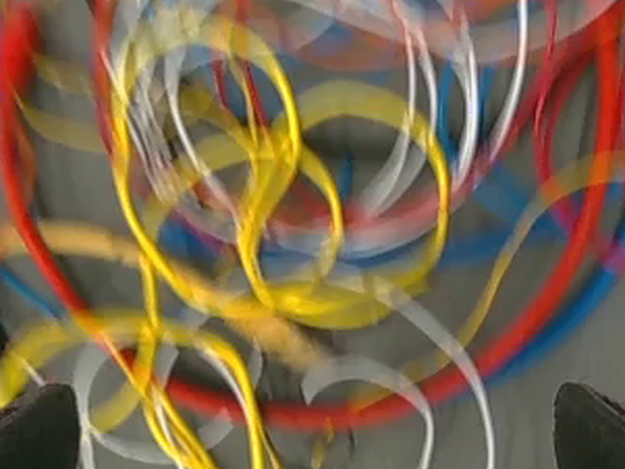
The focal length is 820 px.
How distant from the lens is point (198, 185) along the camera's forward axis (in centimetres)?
30.3

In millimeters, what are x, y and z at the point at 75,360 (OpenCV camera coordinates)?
(-94, 50, 324)

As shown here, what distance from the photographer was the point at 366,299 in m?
0.285

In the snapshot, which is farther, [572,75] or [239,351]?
[239,351]

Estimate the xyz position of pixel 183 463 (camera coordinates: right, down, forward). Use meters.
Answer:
(-0.048, 0.086, 0.303)

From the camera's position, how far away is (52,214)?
0.330 m

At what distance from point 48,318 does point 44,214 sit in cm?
4.2

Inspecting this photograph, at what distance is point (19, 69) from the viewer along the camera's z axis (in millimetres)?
330

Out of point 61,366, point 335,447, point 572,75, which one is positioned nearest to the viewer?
point 572,75

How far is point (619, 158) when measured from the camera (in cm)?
26.0

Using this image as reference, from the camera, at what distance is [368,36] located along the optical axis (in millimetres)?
286

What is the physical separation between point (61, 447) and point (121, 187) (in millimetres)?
184

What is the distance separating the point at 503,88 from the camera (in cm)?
26.8

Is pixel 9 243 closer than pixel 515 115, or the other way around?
pixel 515 115

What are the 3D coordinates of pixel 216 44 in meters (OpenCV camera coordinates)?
(-0.035, -0.069, 0.303)

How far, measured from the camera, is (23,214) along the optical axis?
1.057 ft

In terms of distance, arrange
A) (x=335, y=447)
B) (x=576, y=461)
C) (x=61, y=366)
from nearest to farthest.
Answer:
(x=576, y=461) → (x=335, y=447) → (x=61, y=366)

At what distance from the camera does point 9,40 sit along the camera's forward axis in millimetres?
330

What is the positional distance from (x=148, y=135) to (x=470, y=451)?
0.164 m

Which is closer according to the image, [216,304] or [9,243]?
[216,304]

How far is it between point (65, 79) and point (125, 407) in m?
0.133

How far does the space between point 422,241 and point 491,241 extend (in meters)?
0.023

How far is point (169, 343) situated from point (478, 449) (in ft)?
0.392
